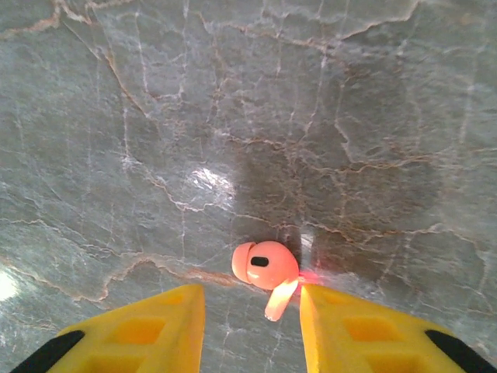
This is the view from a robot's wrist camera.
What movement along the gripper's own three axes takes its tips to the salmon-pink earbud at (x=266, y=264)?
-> Right 0.005 m, up 0.006 m, forward 0.009 m
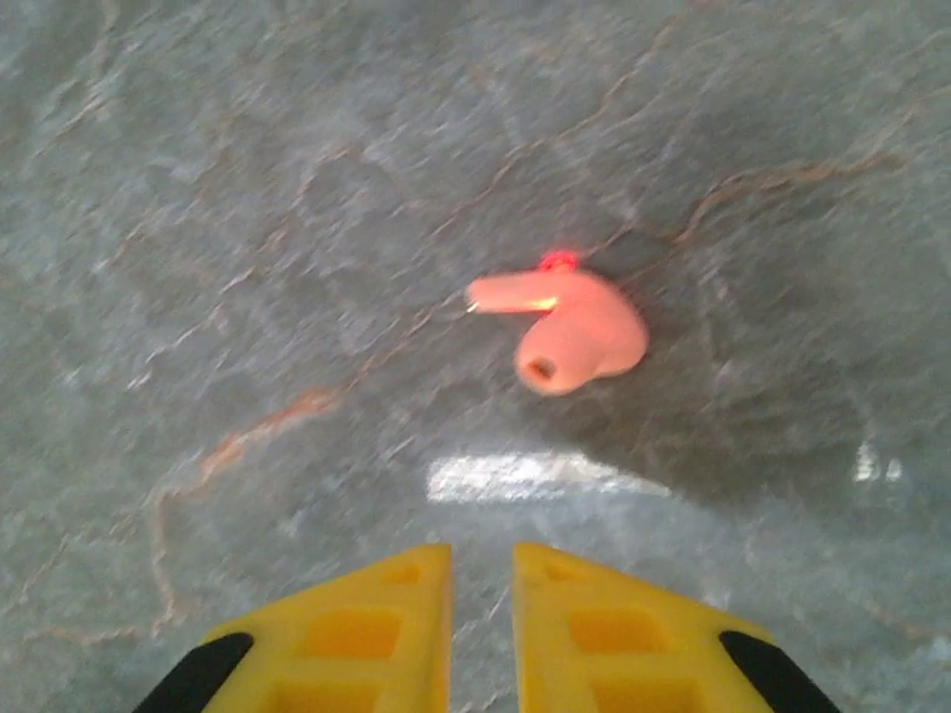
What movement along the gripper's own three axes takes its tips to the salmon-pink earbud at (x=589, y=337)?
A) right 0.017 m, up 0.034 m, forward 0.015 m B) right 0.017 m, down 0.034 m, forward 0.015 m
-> A
